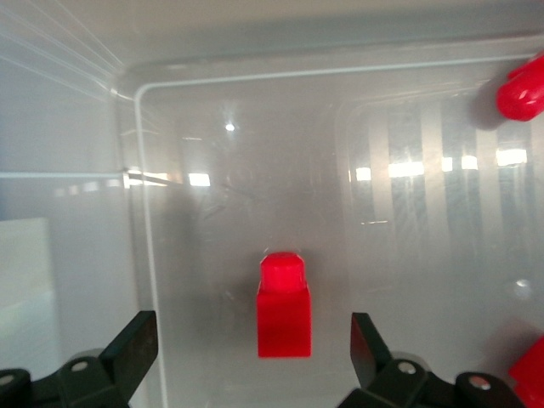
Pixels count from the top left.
Given the red block at pixel (284, 308) and point (228, 204), the farther one from the lens is point (228, 204).
Relative to the camera, point (400, 123) sits at a depth of 8.4 inches.
From the lens, point (454, 82) is about 8.3 inches away.
